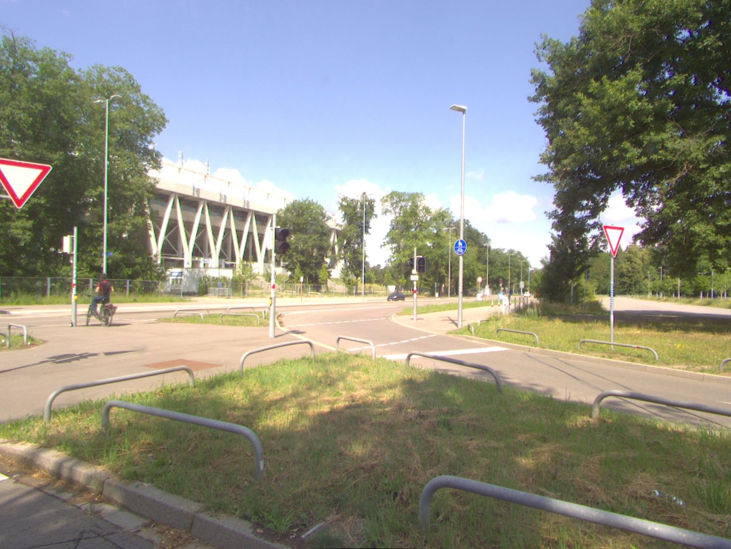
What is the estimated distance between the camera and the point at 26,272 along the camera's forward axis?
3822 cm

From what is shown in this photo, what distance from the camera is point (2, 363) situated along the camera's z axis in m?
8.19

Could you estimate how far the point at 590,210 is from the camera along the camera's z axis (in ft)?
56.7

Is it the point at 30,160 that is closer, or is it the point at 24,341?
the point at 30,160

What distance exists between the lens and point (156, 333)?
13.3m

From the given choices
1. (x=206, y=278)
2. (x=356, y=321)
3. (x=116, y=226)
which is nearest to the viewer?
(x=356, y=321)

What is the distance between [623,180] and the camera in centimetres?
1829

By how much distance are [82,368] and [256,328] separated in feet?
26.5

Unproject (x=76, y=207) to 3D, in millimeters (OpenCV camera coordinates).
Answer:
(-28063, -6185, 43638)

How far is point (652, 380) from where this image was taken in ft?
26.4

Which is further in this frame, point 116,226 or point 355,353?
point 116,226

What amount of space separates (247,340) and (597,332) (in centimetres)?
1223

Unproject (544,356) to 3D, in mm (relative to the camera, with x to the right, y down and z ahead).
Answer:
(4409, 1935, 10986)

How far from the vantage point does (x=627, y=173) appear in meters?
18.0

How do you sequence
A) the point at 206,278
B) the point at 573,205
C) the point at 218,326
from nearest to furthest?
the point at 218,326 < the point at 573,205 < the point at 206,278

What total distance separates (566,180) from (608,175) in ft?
6.86

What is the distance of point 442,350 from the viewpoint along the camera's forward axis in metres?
11.6

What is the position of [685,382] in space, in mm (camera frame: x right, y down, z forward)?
(5705, 1861, 7973)

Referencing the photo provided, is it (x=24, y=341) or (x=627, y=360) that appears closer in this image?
(x=627, y=360)

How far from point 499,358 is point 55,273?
42.4m

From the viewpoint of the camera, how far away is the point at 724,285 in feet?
209

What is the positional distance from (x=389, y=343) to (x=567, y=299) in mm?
23844

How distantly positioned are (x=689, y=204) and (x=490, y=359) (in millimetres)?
10193
